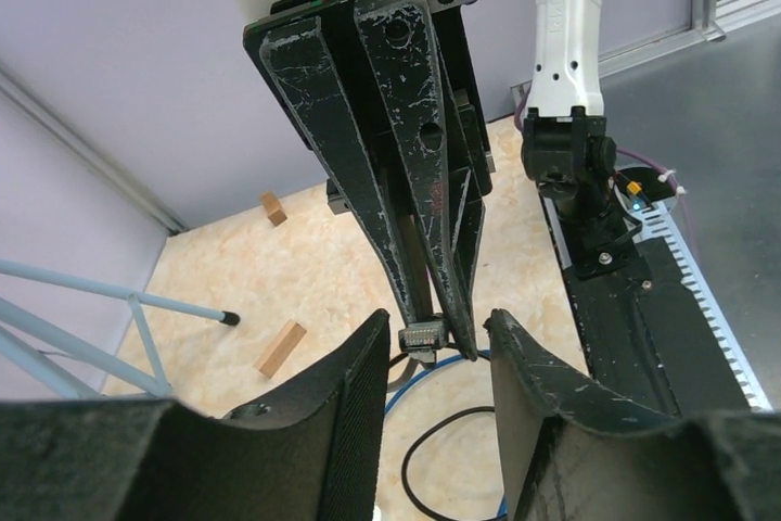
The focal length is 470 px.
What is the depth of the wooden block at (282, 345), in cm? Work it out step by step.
Real size ≈ 7.4 cm
Edges: (262, 373), (298, 324)
Size in the image = sqrt((298 - 262)^2 + (373 - 324)^2) = 61 px
Distance from the camera = focal length * real size / size in the image = 470 * 7.4 / 61 = 57.0 cm
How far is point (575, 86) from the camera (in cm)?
43.5
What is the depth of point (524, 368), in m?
0.095
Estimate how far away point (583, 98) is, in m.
0.436
